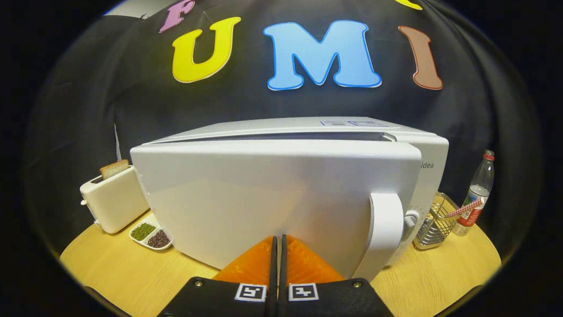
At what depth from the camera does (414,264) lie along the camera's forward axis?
186 millimetres

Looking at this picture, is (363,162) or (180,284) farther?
(180,284)

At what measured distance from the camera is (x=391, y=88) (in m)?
0.420

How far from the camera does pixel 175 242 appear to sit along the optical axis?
231mm

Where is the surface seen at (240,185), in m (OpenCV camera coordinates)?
(-0.031, 0.023, 0.128)

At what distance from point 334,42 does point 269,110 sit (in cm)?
33.4

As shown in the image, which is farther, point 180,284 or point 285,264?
point 180,284

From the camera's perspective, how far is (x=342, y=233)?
0.385ft

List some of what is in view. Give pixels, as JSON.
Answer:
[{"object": "wire basket", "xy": [433, 228]}, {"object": "round wooden table", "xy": [112, 275]}, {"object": "microwave", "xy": [420, 155]}, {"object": "cream toaster", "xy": [115, 198]}, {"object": "clear plastic bottle", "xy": [475, 193]}]

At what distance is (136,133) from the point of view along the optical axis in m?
0.595

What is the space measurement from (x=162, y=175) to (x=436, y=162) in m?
0.283

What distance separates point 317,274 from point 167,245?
34.4 cm

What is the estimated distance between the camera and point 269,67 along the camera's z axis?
0.487 m

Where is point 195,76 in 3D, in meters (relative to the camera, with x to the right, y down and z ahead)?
(-0.309, -0.345, 0.522)

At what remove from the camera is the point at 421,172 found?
12.9 cm

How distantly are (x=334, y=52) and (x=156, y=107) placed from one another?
0.690m

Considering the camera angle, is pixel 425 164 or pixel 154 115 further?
pixel 154 115

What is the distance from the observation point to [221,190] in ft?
0.448
